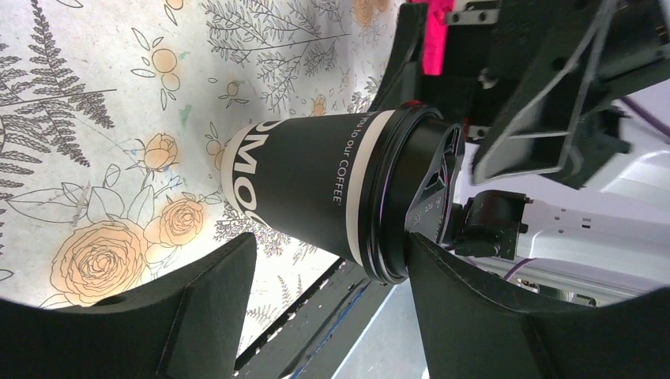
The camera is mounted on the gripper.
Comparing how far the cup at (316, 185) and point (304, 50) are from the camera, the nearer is the cup at (316, 185).
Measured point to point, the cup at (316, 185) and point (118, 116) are 93 mm apart.
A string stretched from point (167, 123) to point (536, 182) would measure 726 mm.
